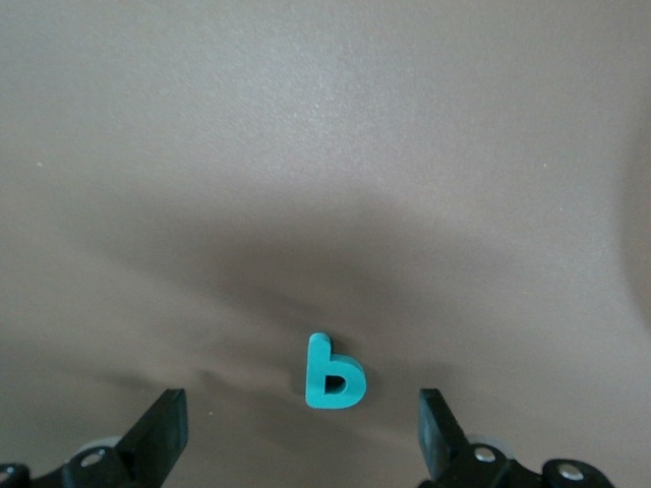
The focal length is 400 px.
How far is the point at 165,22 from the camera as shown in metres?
0.145

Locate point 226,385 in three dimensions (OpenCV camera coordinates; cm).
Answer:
(-4.5, 6.1, 17.3)

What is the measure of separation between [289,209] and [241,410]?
92mm

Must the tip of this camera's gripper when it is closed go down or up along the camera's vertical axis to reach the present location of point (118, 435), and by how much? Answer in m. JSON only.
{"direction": "down", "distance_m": 0.022}

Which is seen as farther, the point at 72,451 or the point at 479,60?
the point at 72,451

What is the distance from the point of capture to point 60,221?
0.514ft

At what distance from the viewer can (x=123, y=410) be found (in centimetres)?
17.3

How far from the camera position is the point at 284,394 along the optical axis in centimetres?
17.5

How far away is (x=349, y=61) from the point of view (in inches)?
5.90

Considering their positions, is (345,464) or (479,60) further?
(345,464)

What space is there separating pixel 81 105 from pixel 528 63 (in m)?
0.173

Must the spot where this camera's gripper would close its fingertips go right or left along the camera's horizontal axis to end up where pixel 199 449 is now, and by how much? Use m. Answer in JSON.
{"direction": "left", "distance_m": 0.048}

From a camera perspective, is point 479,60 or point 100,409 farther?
point 100,409

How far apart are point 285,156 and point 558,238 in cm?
12.0

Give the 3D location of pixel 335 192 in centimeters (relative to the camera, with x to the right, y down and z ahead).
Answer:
(0.3, -2.2, 15.9)

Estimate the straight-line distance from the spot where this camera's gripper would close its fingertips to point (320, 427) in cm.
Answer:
2.5

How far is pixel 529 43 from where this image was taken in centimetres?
15.1

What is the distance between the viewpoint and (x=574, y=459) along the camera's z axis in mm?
188

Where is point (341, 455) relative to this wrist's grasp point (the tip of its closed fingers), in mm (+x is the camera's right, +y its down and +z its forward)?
(16, 34, 18)

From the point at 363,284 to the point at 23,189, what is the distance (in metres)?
0.141

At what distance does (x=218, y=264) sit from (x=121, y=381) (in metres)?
0.069

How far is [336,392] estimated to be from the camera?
0.170 m

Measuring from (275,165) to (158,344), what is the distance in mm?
91

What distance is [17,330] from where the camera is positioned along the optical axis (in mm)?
164

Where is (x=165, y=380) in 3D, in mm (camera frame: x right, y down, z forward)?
(-71, 58, 171)
